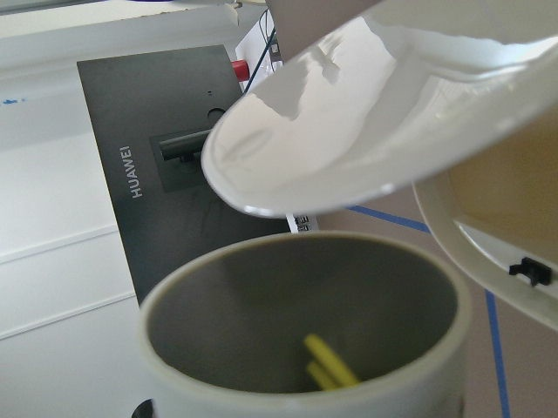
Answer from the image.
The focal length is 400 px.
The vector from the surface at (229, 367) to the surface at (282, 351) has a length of 20 mm.
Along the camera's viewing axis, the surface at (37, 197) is 2306 mm out.
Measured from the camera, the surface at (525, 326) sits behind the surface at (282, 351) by 195 mm.
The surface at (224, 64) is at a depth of 899 mm.
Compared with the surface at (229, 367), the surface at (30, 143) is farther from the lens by 2133 mm.
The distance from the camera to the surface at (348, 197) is 138 mm.
